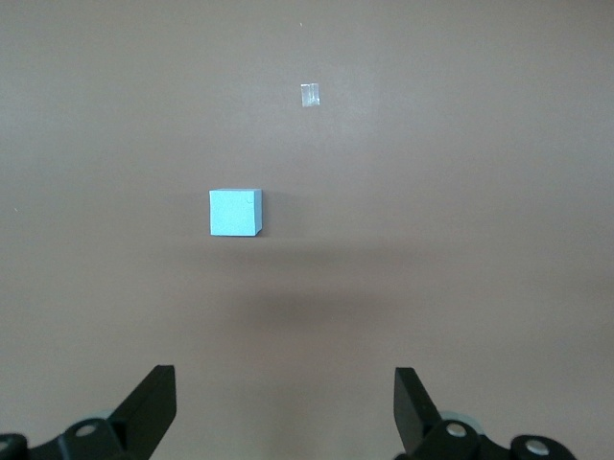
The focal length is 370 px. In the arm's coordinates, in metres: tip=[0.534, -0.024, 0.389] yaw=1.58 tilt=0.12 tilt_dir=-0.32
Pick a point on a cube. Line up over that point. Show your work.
Cube: pixel (235, 212)
Spot straight below the gripper: (313, 222)
Offset right in the image ≈ -0.100 m
Offset up in the image ≈ 0.025 m
Image right, in the arm's axes = (cos(yaw), sin(yaw)) = (cos(1.58), sin(1.58)) = (-0.009, 1.000)
Image up, in the arm's axes = (-sin(yaw), cos(yaw)) = (-1.000, -0.009)
Move = offset right × image right + offset up × image up = -0.100 × (-0.009, 1.000) + 0.025 × (-1.000, -0.009) = (-0.024, -0.100) m
Goal = tip + move = (0.534, -0.024) + (-0.024, -0.100) = (0.510, -0.124) m
Length of the move = √((-0.024)² + (-0.100)²) = 0.103 m
Lined up already (within 0.02 m)? 0.103 ≥ 0.02, so no
